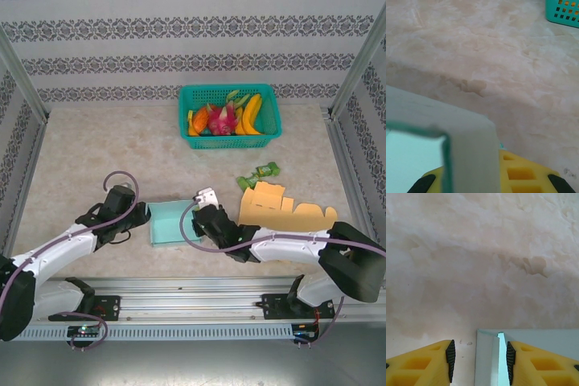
Q: Quick one: depth of the surface at <569, 75>? In centimeters, please. Round it. Digits only.
A: 23
Q: The surface at <463, 28> is how far from the surface at <478, 64>? In centimeters, please. Round it. Digits only.
A: 10
Q: distance camera the surface at <541, 148>
In centimeters, please. Round it. Digits only.
A: 18
Q: Checking: how far is the surface at <522, 25> from the surface at <541, 148>? In centimeters, please. Round it. Digits only.
A: 23
